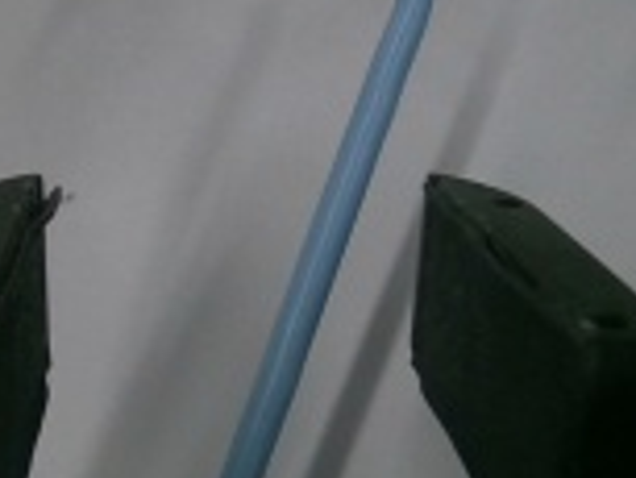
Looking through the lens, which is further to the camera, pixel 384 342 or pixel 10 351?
pixel 384 342

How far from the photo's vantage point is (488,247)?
8.9 centimetres

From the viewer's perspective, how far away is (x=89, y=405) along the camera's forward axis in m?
0.135

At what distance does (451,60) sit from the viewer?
0.150 m

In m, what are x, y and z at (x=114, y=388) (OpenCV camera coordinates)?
(-0.031, 0.023, 0.136)

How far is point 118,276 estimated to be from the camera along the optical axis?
0.141 metres

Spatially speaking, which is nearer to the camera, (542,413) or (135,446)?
(542,413)

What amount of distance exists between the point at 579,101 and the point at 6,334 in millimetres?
102

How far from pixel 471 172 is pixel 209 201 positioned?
40 mm

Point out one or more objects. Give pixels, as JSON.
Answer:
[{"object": "hanger", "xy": [338, 239]}]

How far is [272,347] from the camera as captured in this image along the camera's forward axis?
137mm

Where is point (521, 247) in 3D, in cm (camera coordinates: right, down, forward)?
(1.8, 0.1, 8.7)

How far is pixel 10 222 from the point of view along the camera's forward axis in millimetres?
84

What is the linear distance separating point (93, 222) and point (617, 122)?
8.2 cm

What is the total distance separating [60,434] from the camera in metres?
0.134

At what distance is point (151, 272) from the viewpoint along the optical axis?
141 millimetres

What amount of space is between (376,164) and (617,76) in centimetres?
3.9

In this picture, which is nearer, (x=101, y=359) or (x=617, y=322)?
(x=617, y=322)
